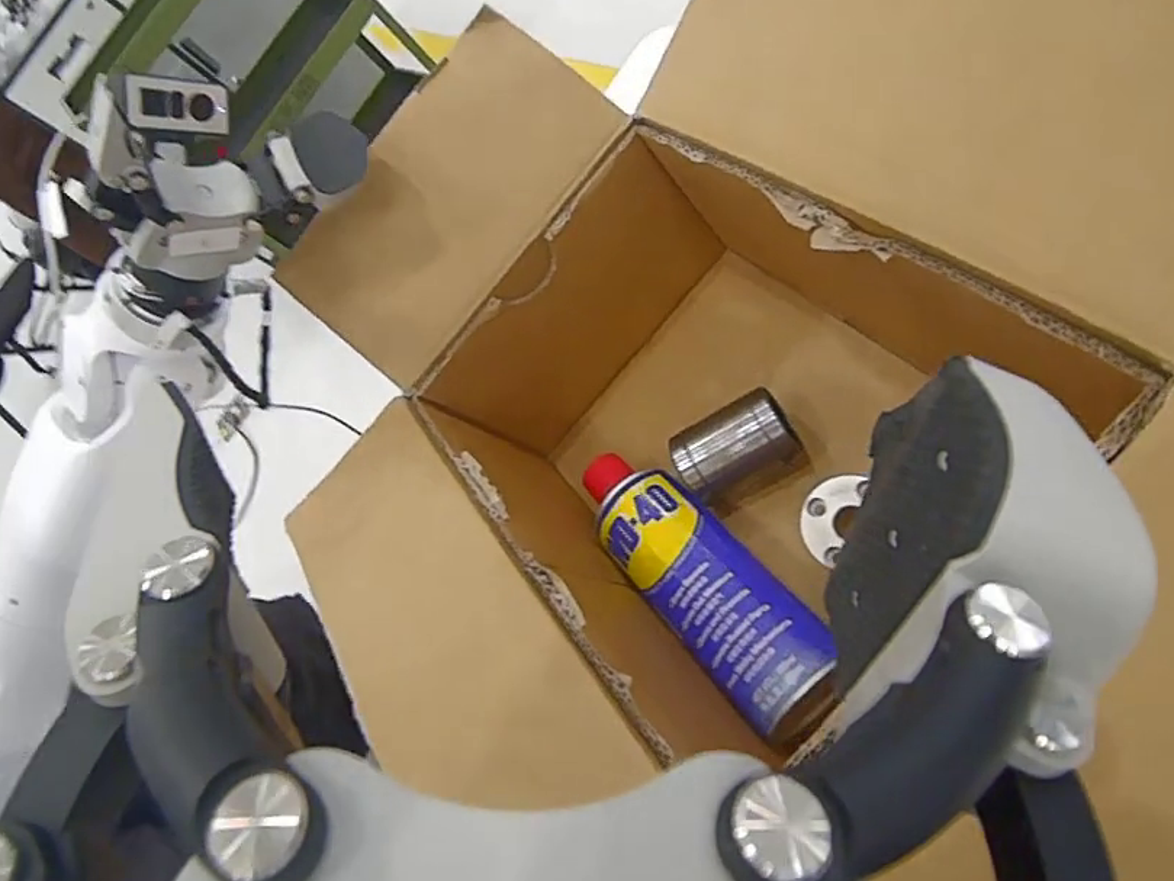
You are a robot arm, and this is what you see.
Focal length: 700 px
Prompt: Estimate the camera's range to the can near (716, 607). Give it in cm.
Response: 38.0 centimetres.

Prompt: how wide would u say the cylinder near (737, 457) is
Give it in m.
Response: 0.078 metres.

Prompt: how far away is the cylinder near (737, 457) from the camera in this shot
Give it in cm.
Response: 42.8 centimetres.

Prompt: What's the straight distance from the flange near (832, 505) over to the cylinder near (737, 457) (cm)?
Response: 6.1 centimetres.

